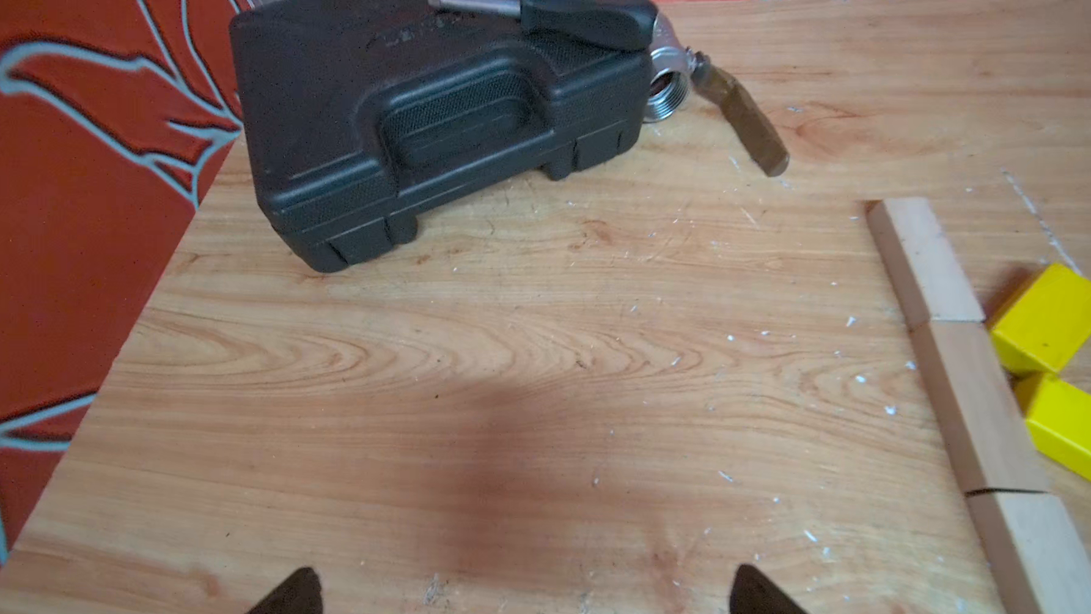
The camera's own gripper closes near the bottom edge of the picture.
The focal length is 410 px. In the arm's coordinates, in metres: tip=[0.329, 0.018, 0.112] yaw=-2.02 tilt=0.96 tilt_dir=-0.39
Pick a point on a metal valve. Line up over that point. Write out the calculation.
Metal valve: pixel (670, 89)
Spot straight below the gripper: (541, 588)
Gap right in the image ~ 0.094 m
Gap up in the image ~ 0.280 m
Image right, in the arm's axes = (cos(yaw), sin(yaw)) = (cos(-2.02), sin(-2.02)) = (-0.434, -0.901)
Image up, in the arm's axes = (-sin(yaw), cos(yaw)) = (0.901, -0.434)
Move = gap right * image right + gap up * image up = 0.094 * (-0.434, -0.901) + 0.280 * (0.901, -0.434) = (0.211, -0.206) m
Goal = tip + move = (0.329, 0.018) + (0.211, -0.206) = (0.540, -0.188) m
Length of the move = sqrt(0.211**2 + (-0.206)**2) = 0.295 m
Lined up before the move (within 0.02 m)? 0.295 >= 0.02, so no
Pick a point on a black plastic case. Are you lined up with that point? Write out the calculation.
Black plastic case: pixel (432, 127)
Spot straight below the gripper: (541, 588)
Gap right in the image ~ -0.057 m
Gap up in the image ~ 0.219 m
Image right, in the arm's axes = (cos(yaw), sin(yaw)) = (cos(-2.02), sin(-2.02)) = (-0.434, -0.901)
Image up, in the arm's axes = (-sin(yaw), cos(yaw)) = (0.901, -0.434)
Move = gap right * image right + gap up * image up = -0.057 * (-0.434, -0.901) + 0.219 * (0.901, -0.434) = (0.222, -0.044) m
Goal = tip + move = (0.329, 0.018) + (0.222, -0.044) = (0.551, -0.026) m
Length of the move = sqrt(0.222**2 + (-0.044)**2) = 0.226 m
Lined up (within 0.02 m)? 0.226 >= 0.02, so no
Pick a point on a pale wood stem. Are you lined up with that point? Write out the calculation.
Pale wood stem: pixel (971, 407)
Spot straight below the gripper: (541, 588)
Gap right in the image ~ 0.197 m
Gap up in the image ~ 0.067 m
Image right, in the arm's axes = (cos(yaw), sin(yaw)) = (cos(-2.02), sin(-2.02)) = (-0.434, -0.901)
Image up, in the arm's axes = (-sin(yaw), cos(yaw)) = (0.901, -0.434)
Move = gap right * image right + gap up * image up = 0.197 * (-0.434, -0.901) + 0.067 * (0.901, -0.434) = (-0.025, -0.207) m
Goal = tip + move = (0.329, 0.018) + (-0.025, -0.207) = (0.304, -0.189) m
Length of the move = sqrt((-0.025)**2 + (-0.207)**2) = 0.209 m
Lined up (within 0.02 m)? 0.209 >= 0.02, so no
